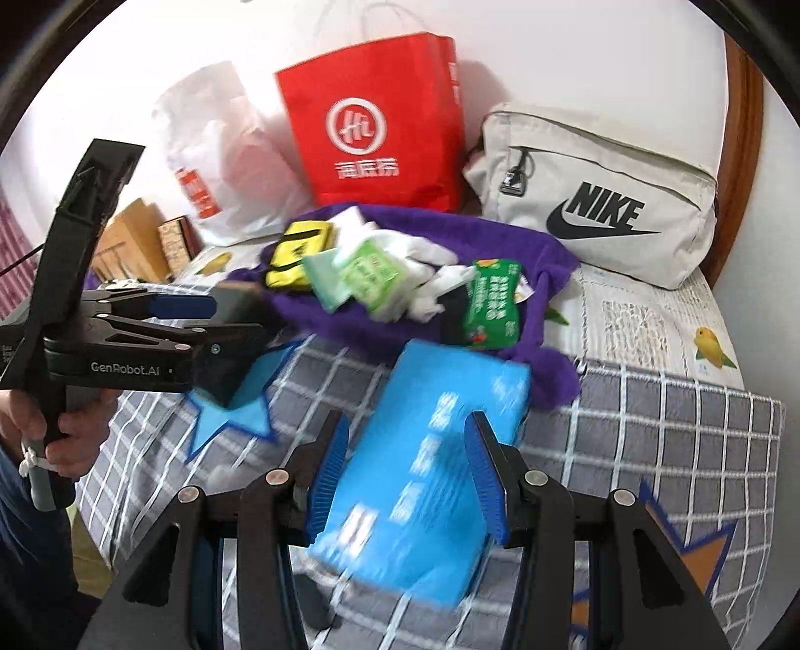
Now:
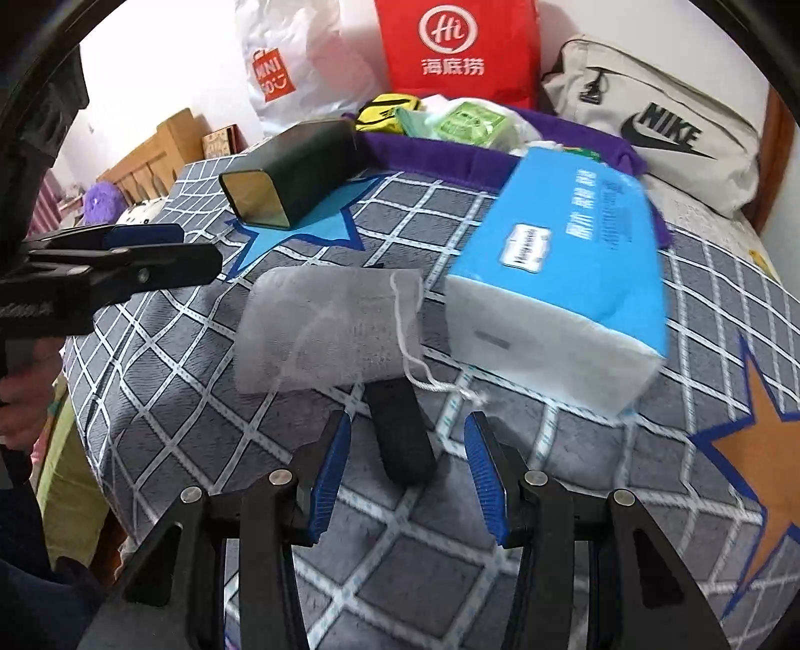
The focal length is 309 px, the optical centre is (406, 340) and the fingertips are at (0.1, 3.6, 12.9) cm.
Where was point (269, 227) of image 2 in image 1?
[210, 401]
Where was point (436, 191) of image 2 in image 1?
[338, 369]
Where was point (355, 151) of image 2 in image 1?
[268, 317]
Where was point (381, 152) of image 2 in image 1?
[290, 318]
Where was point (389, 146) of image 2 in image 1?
[296, 315]
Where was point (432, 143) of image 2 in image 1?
[329, 318]
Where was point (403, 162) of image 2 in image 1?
[311, 328]
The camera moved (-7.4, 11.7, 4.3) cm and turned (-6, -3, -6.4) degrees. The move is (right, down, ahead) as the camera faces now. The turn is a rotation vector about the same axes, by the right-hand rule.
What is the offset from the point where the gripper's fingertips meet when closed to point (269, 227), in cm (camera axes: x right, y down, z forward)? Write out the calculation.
Same point in image 1: (210, 401)
Lens distortion: too large to triangulate
Depth by eye: about 24.5 cm
Right of the camera: about -12.4 cm
Down from the camera: about -10.2 cm
Offset = (right, down, depth) - fingertips = (-12.4, -10.2, 24.5) - (0.1, 3.6, 12.9) = (-12.5, -13.8, 11.6) cm
Between the fingers? no
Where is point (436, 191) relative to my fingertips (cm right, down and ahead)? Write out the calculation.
Same point in image 1: (338, 369)
Lens distortion: too large to triangulate
Depth by eye: about 23.9 cm
Right of the camera: about 2.6 cm
Down from the camera: about -12.6 cm
Offset = (right, down, depth) - fingertips = (2.6, -12.6, 23.9) - (0.1, 3.6, 12.9) = (2.5, -16.2, 11.0) cm
Between the fingers? no
